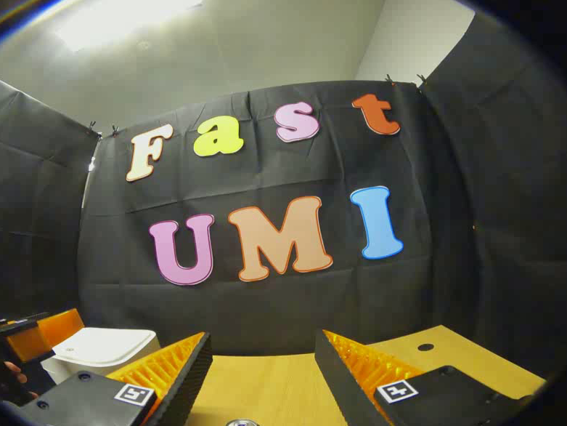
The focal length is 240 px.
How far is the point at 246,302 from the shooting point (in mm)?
939

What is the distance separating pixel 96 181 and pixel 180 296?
102.9 centimetres

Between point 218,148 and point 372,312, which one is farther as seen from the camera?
point 218,148

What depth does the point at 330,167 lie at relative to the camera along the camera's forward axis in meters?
1.137

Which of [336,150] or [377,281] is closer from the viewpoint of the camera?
[377,281]

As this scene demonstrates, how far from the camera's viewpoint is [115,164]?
122.1 cm

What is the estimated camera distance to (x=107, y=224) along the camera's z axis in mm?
1077

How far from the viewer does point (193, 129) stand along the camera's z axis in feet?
4.170

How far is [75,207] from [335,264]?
152.6cm

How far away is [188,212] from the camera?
1083mm

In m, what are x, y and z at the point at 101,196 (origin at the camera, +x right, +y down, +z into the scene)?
(-1.085, -0.163, 1.142)

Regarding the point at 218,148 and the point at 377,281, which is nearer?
the point at 377,281

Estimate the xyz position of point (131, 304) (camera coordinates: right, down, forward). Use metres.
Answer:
(-0.756, 0.497, 0.932)

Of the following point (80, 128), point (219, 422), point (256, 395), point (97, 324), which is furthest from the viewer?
point (80, 128)

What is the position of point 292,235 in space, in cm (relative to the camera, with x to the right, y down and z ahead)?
(3.9, 10.9, 102.3)

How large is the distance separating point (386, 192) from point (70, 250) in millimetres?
1749

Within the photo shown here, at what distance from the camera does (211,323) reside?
35.93 inches

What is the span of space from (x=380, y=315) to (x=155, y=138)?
163.5 cm

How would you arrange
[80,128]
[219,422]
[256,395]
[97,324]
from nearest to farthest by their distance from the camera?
[219,422] → [256,395] → [97,324] → [80,128]

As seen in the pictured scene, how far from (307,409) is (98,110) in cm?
237.4

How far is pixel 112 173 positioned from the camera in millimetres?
1198

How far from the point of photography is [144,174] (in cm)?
118.1

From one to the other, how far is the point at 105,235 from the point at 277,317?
1046 mm
